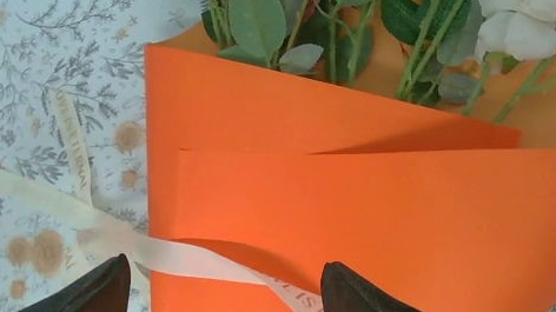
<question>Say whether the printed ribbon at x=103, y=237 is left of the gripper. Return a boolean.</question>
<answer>True</answer>
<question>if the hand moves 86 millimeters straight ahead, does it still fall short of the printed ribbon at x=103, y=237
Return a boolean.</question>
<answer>True</answer>
